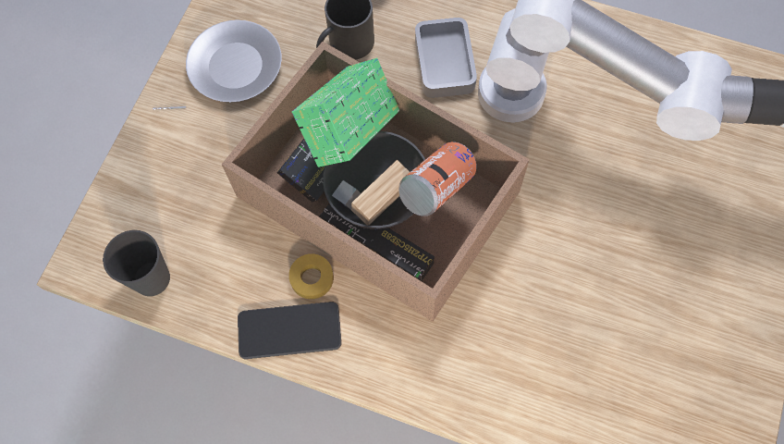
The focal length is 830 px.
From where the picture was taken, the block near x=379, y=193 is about 1.23 metres away.
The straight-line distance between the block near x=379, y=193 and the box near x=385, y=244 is 0.09 metres.
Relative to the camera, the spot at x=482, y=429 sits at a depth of 1.21 metres.
